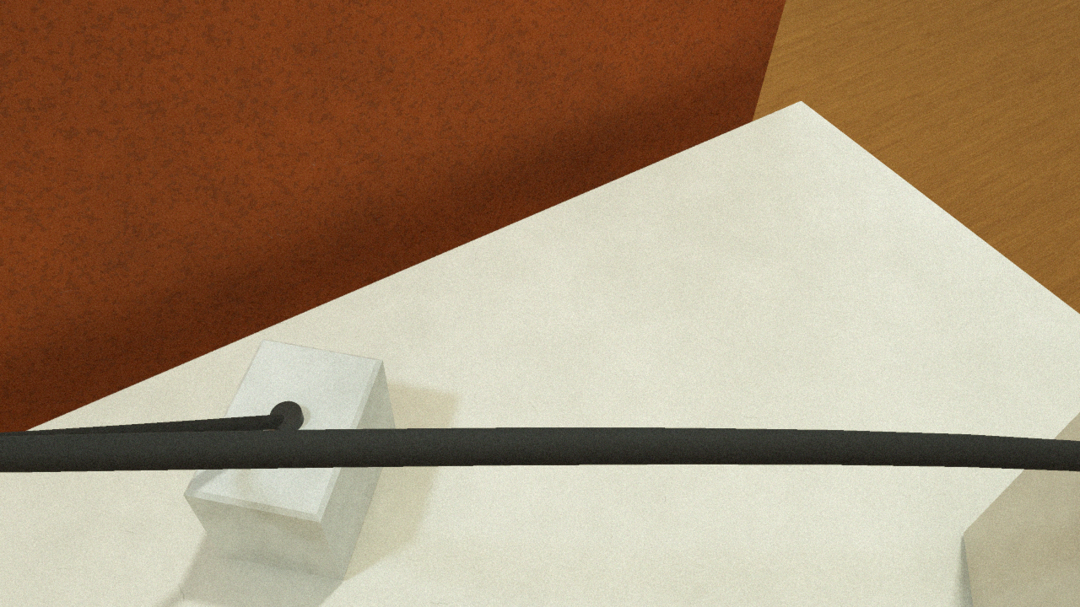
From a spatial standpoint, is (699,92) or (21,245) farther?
(699,92)

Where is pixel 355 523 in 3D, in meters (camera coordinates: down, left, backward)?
(0.097, 0.081, -0.377)

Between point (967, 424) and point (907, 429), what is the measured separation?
3.2cm

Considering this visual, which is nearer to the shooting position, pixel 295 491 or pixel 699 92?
pixel 295 491

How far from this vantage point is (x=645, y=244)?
1.670 ft

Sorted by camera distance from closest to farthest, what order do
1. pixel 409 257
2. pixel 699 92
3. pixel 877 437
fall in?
pixel 877 437
pixel 409 257
pixel 699 92

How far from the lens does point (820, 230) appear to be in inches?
20.51

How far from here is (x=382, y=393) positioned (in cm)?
38.5

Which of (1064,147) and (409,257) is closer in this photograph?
(409,257)

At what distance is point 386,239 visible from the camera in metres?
0.535

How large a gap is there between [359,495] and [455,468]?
5.2 centimetres

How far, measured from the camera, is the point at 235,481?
0.334 meters

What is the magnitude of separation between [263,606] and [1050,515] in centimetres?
31.8

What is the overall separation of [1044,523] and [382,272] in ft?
1.271

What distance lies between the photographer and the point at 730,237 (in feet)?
1.689

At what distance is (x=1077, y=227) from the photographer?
1.491 m

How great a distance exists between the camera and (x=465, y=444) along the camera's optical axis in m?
0.131

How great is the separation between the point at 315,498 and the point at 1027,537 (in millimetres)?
280

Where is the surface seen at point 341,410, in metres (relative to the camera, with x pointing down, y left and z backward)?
(0.045, 0.083, -0.356)

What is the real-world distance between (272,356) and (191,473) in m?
0.081

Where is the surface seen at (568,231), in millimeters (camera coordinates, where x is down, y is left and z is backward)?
(-44, -17, -514)

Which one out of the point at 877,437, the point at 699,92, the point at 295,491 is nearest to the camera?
the point at 877,437

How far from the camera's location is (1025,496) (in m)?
0.343
